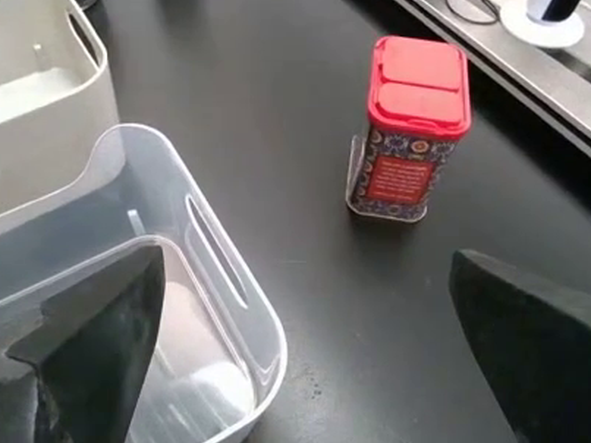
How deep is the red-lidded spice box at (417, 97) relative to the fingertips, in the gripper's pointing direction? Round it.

Moving straight along its axis, the tool tip reaches the level of the red-lidded spice box at (417, 97) after 5 inches.

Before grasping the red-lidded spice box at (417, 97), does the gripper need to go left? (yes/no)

No

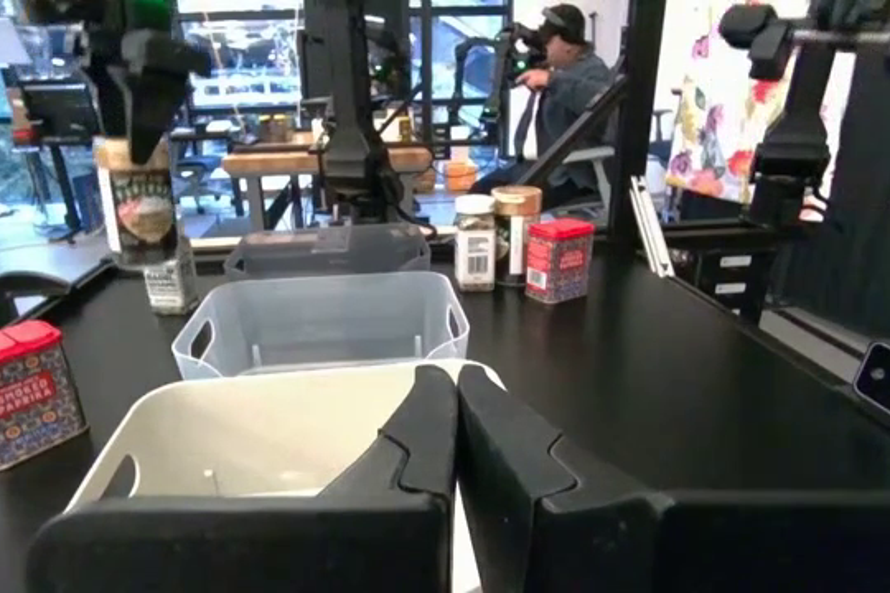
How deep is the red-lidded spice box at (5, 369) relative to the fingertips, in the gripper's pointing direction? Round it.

Moving straight along its axis, the tool tip reaches the level of the red-lidded spice box at (5, 369) after 9 inches.

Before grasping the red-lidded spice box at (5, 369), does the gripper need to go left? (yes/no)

Yes

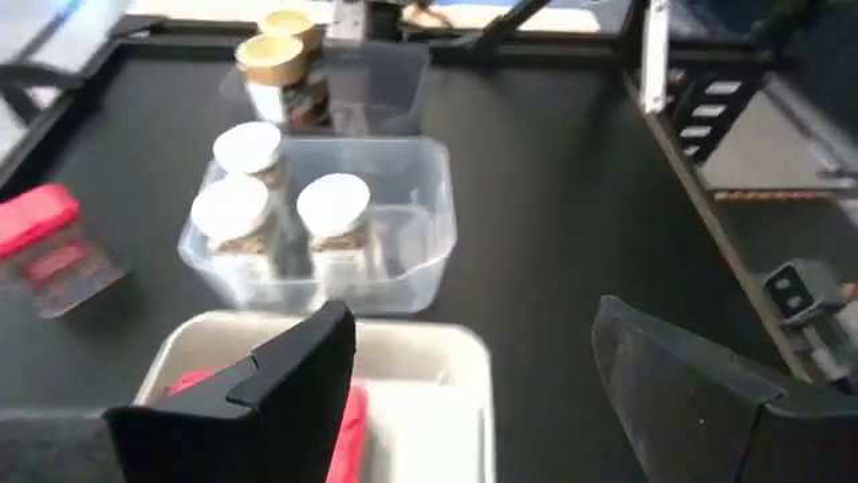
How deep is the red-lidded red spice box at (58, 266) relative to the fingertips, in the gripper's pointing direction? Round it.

Moving straight along its axis, the tool tip reaches the level of the red-lidded red spice box at (58, 266) after 8 inches.

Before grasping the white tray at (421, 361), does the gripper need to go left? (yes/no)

Yes

